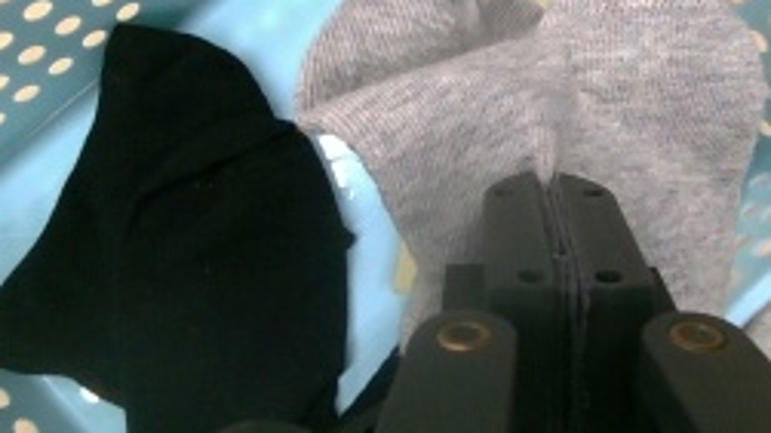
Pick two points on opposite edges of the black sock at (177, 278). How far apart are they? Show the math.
Physical span ≈ 12.0 cm
Edges: (56, 203), (335, 377)
Apparent span = √((335 - 56)² + (377 - 203)²) = 329 px
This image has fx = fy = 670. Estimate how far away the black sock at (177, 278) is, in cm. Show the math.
Depth = focal length × physical span / apparent span = 670 × 12.0 / 329 = 24.4 cm
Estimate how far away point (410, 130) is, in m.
0.10
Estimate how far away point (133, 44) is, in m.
0.23
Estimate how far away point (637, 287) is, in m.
0.08
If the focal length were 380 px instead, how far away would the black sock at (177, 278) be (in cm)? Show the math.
Depth = focal length × physical span / apparent span = 380 × 12.0 / 329 = 13.9 cm
